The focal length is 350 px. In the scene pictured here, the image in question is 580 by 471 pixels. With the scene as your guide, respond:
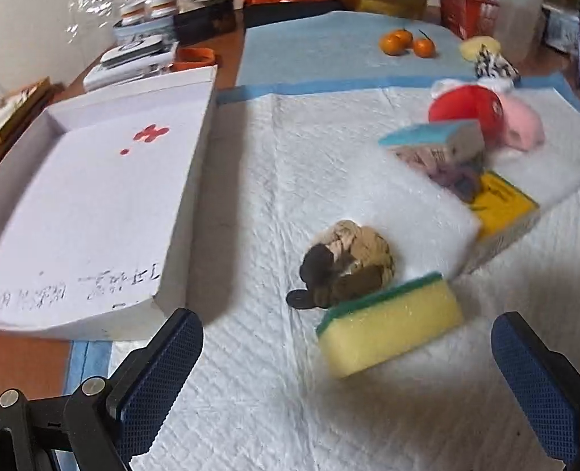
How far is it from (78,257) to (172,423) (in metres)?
0.150

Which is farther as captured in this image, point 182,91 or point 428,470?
point 182,91

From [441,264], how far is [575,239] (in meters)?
0.137

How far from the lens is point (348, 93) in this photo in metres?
0.367

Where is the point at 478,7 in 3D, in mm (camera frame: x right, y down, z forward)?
(306, -392, 438)

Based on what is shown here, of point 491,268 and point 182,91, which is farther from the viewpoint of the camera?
point 182,91

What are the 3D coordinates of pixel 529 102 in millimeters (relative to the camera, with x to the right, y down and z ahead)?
(301, -171, 346)

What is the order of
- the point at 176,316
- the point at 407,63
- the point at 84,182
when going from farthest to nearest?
the point at 407,63 > the point at 84,182 > the point at 176,316

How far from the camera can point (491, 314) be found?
17.7 cm

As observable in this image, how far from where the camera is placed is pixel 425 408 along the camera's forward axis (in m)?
0.149

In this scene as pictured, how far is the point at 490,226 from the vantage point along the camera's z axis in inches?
7.21

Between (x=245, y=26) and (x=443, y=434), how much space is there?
643mm

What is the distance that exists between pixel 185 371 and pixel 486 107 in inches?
10.55

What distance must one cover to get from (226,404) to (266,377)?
0.085ft

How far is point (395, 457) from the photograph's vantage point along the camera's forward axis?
13.5 centimetres

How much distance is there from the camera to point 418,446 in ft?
0.447

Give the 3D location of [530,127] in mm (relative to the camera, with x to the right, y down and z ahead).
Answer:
(216, -99, 252)

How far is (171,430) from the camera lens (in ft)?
0.502

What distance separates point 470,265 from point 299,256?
0.350 feet

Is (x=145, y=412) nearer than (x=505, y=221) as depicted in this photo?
Yes

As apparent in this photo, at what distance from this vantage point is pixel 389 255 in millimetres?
193

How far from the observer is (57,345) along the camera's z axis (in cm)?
18.8

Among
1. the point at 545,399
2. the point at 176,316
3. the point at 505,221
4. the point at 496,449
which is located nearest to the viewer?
the point at 545,399
